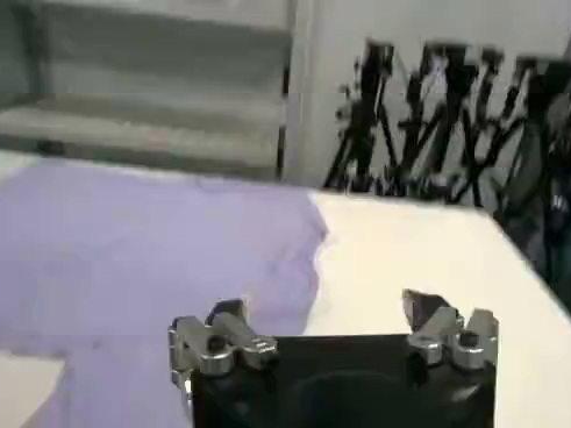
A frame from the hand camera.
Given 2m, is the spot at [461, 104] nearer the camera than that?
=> Yes.
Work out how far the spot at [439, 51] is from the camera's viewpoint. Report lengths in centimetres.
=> About 112.5cm.
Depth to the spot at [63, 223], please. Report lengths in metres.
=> About 0.529m.
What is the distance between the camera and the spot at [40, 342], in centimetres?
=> About 35.9cm.
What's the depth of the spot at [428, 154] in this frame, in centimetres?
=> About 123.4cm.
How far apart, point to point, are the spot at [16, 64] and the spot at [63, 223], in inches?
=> About 45.7in.
